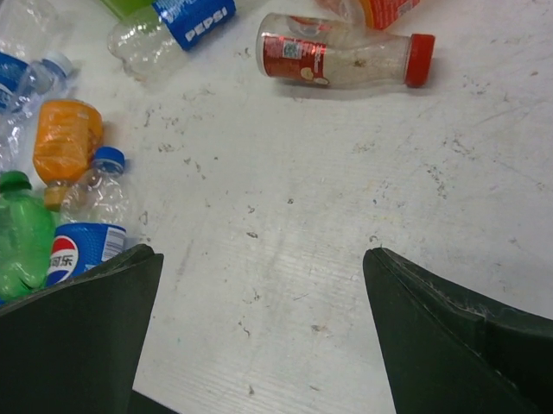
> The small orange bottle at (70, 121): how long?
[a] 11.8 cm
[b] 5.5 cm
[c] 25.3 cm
a
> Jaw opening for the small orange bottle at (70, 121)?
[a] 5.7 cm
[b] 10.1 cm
a
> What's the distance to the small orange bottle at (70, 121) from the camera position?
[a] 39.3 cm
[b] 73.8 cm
a
